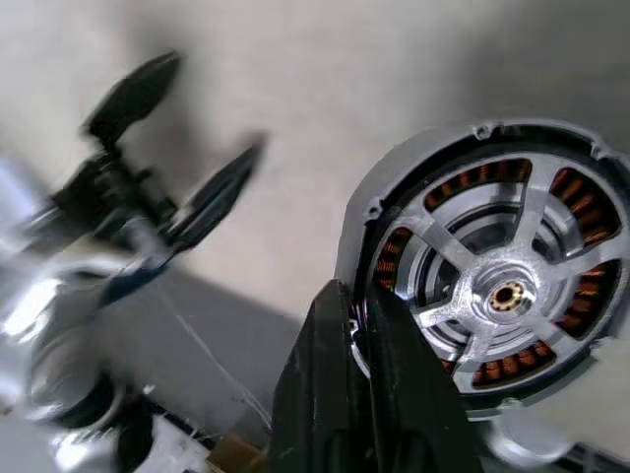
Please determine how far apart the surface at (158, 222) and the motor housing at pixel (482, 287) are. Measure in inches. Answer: around 7.4 inches
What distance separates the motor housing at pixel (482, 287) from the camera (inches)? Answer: around 3.7 inches
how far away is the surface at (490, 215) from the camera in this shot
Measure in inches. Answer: around 3.6 inches
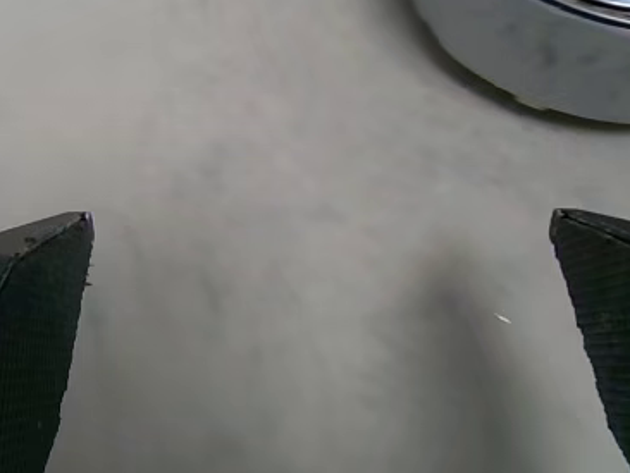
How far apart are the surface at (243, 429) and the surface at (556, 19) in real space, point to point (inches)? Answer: around 3.8 inches
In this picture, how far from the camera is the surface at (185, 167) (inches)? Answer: around 5.7 inches
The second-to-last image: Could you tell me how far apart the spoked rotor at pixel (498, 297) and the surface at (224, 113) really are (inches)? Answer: around 7.9 inches
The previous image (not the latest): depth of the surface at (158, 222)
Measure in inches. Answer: around 8.9 inches
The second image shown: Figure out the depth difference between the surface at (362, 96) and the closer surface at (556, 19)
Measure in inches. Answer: around 1.0 inches
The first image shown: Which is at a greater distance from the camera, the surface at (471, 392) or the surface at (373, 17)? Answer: the surface at (373, 17)
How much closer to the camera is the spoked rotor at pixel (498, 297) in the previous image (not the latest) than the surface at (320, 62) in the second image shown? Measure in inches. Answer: 2.7 inches
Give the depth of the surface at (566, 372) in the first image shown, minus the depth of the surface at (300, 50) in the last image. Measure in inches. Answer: -2.3 inches
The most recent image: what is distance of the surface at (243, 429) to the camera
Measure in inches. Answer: around 4.6 inches
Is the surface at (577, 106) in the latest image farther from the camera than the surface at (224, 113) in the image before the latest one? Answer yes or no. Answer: no
